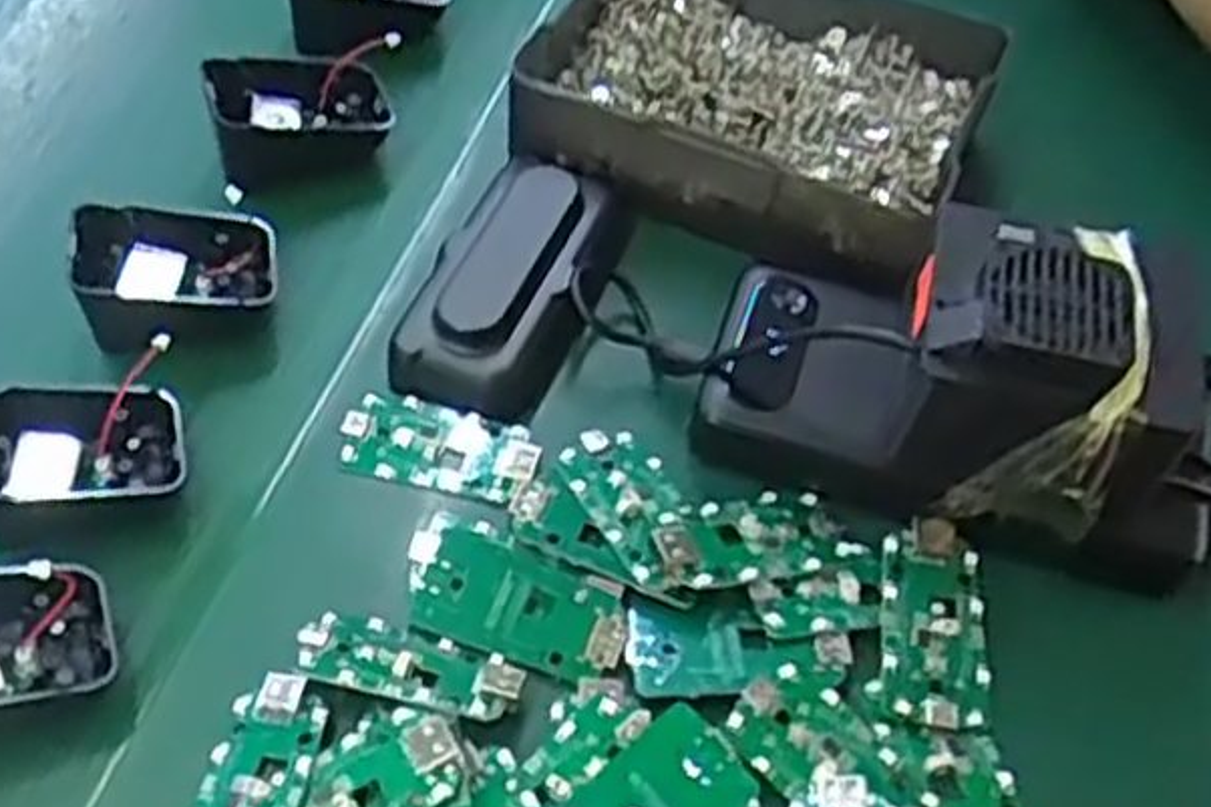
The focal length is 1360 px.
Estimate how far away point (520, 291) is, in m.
0.457
